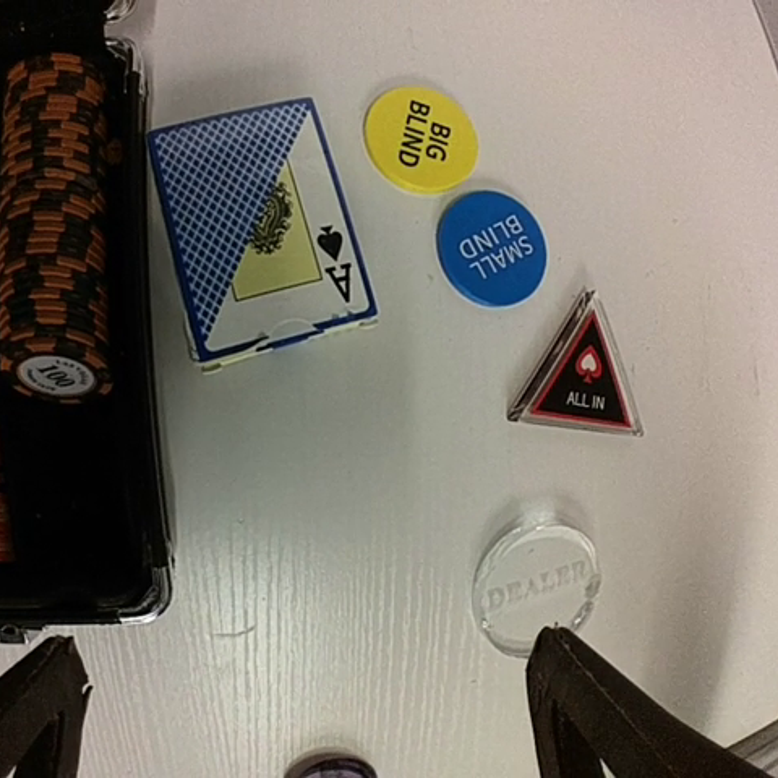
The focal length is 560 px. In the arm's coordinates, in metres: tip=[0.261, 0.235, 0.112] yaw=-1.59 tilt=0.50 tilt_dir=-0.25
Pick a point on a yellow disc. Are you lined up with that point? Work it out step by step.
Yellow disc: at (422, 138)
Where the gripper would land: (266, 532)
Gap right in the image ≈ 0.066 m
Gap up in the image ≈ 0.160 m
Image right, in the arm's axes = (cos(yaw), sin(yaw)) = (cos(-1.59), sin(-1.59)) = (-0.019, -1.000)
Image up, in the arm's axes = (-sin(yaw), cos(yaw)) = (1.000, -0.019)
Move = gap right × image right + gap up × image up = 0.066 × (-0.019, -1.000) + 0.160 × (1.000, -0.019) = (0.159, -0.069) m
New position = tip + move = (0.261, 0.235) + (0.159, -0.069) = (0.420, 0.166) m
Distance to move = √(0.159² + (-0.069)²) = 0.173 m
Lined up (within 0.02 m)? 0.173 ≥ 0.02, so no
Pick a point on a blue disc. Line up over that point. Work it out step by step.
Blue disc: at (490, 235)
Where the gripper would land: (266, 532)
Gap right in the image ≈ 0.094 m
Gap up in the image ≈ 0.119 m
Image right, in the arm's axes = (cos(yaw), sin(yaw)) = (cos(-1.59), sin(-1.59)) = (-0.019, -1.000)
Image up, in the arm's axes = (-sin(yaw), cos(yaw)) = (1.000, -0.019)
Move = gap right × image right + gap up × image up = 0.094 × (-0.019, -1.000) + 0.119 × (1.000, -0.019) = (0.117, -0.096) m
New position = tip + move = (0.261, 0.235) + (0.117, -0.096) = (0.378, 0.139) m
Distance to move = √(0.117² + (-0.096)²) = 0.151 m
Lined up before moving (within 0.02 m)? 0.151 ≥ 0.02, so no
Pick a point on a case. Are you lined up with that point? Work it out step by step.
Case: at (83, 462)
Where the gripper would land: (266, 532)
Gap right in the image ≈ -0.067 m
Gap up in the image ≈ 0.030 m
Image right, in the arm's axes = (cos(yaw), sin(yaw)) = (cos(-1.59), sin(-1.59)) = (-0.019, -1.000)
Image up, in the arm's axes = (-sin(yaw), cos(yaw)) = (1.000, -0.019)
Move = gap right × image right + gap up × image up = -0.067 × (-0.019, -1.000) + 0.030 × (1.000, -0.019) = (0.031, 0.066) m
New position = tip + move = (0.261, 0.235) + (0.031, 0.066) = (0.292, 0.301) m
Distance to move = √(0.031² + 0.066²) = 0.073 m
Lined up (within 0.02 m)? 0.073 ≥ 0.02, so no
